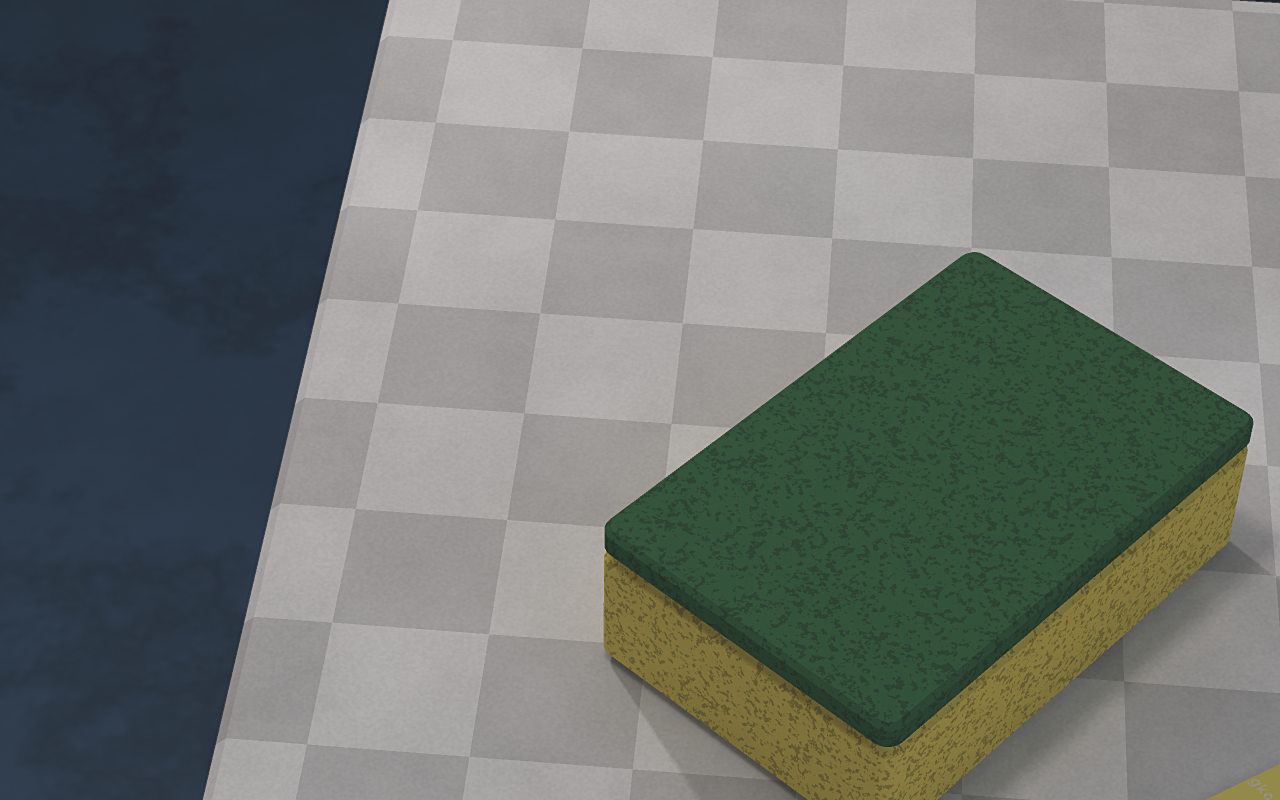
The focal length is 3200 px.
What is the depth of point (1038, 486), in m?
0.559
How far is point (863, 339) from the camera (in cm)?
58.5
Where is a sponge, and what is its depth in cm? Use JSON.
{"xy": [922, 537], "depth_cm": 55.0}
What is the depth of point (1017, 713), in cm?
55.6
